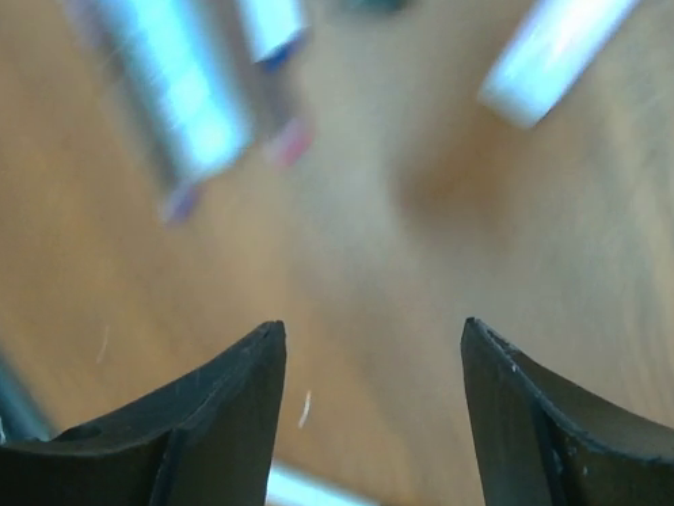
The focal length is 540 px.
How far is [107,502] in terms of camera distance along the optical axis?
0.06 meters

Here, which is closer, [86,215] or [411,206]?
[411,206]

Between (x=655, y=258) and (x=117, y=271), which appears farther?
(x=117, y=271)

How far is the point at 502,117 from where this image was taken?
0.645 feet

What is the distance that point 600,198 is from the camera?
0.645 ft

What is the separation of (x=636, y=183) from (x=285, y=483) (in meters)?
0.23

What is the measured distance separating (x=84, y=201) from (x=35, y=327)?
0.291 feet

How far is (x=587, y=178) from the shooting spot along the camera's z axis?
0.641 feet

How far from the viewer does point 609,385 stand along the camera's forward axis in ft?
0.73

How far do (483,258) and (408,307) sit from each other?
0.132 feet

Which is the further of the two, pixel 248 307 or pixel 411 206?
pixel 248 307

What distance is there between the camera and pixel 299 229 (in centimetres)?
23.6

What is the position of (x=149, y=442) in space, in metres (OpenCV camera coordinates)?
(-0.023, 0.023, 0.066)

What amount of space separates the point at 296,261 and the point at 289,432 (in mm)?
98

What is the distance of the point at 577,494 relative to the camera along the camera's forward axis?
0.06 meters

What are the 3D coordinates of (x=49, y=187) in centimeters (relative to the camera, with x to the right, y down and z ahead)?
(-13.7, -3.1, 26.5)

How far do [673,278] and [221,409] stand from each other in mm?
187

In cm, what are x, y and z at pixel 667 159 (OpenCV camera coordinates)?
(12.0, -3.4, 18.5)

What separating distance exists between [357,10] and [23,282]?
0.22m

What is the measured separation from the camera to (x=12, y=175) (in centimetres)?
26.9

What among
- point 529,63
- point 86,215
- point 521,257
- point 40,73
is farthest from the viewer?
point 86,215

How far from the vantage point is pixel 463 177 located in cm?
20.8

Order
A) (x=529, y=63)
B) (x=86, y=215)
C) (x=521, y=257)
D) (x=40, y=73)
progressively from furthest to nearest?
(x=86, y=215), (x=40, y=73), (x=521, y=257), (x=529, y=63)
